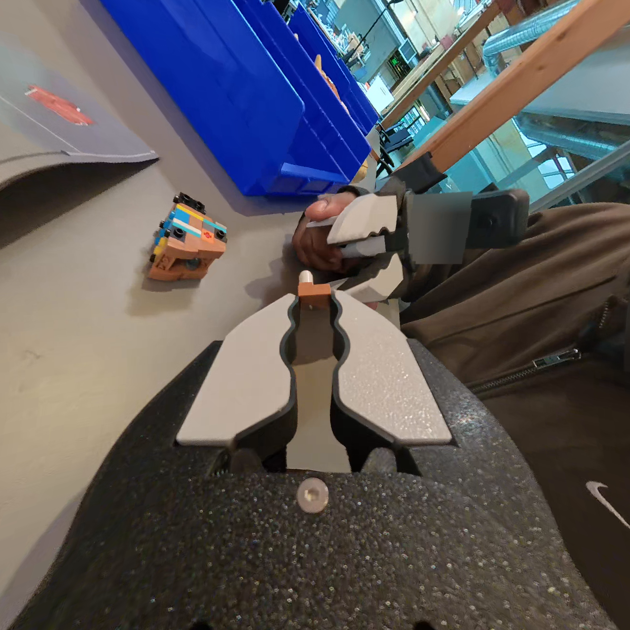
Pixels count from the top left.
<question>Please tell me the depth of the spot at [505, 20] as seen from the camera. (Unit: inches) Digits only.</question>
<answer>159.5</answer>
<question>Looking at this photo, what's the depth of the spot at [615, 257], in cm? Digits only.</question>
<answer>26.9</answer>
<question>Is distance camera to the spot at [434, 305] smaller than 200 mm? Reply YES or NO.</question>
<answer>NO</answer>
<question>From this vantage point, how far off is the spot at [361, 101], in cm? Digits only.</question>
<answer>83.7</answer>
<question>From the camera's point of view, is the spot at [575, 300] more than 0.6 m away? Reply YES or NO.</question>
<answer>NO</answer>
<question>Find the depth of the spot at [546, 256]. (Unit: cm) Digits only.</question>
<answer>32.4</answer>
